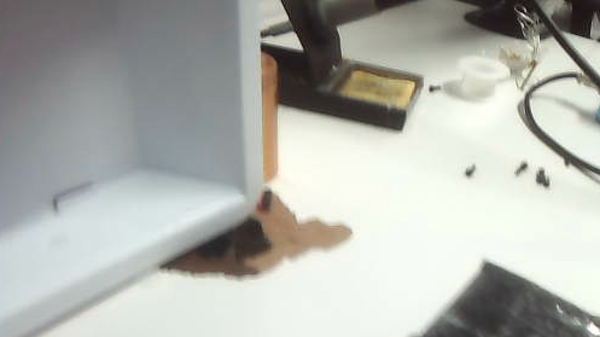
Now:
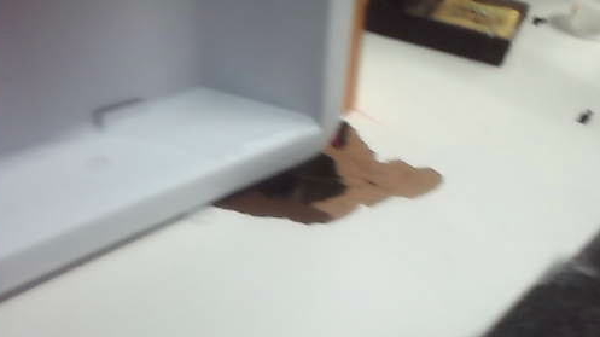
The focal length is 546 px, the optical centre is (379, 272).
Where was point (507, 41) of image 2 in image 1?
[404, 110]
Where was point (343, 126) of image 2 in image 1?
[266, 192]
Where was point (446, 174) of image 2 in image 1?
[355, 229]
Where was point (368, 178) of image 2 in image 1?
[290, 236]
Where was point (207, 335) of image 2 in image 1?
out of view
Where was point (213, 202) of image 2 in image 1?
[158, 265]
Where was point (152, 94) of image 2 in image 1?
[99, 179]
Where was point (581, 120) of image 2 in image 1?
[467, 174]
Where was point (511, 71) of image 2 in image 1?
[410, 135]
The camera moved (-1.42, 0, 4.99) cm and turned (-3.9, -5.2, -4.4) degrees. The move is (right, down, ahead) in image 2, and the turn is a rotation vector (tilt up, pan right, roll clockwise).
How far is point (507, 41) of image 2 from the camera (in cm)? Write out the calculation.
In image 1: (404, 110)
Lens distortion: small
Without the rotation = (404, 110) rotated by (3.9, 5.2, 4.4) degrees = (469, 71)
Disparity in x = 469 - 507 = -38 px
Pixels from centre = 469 - 379 = 90 px
Depth = (focal length * move right - pixels from centre * move ahead) / disparity = (546 * (-1.42) - 90 * 4.99) / (-38) = (-775.32 - 449.1) / (-38) = -1224.42 / (-38) = 32.2 cm
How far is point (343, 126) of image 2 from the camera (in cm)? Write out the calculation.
In image 1: (266, 192)
Lens distortion: small
Without the rotation = (266, 192) rotated by (3.9, 5.2, 4.4) degrees = (324, 148)
Disparity in y = 148 - 126 = 22 px
Pixels from centre = 148 - 272 = -124 px
Depth = (focal length * move down - pixels from centre * move ahead) / disparity = (546 * 0 - (-124) * 4.99) / 22 = (0 - (-618.76)) / 22 = 618.76 / 22 = 28.1 cm
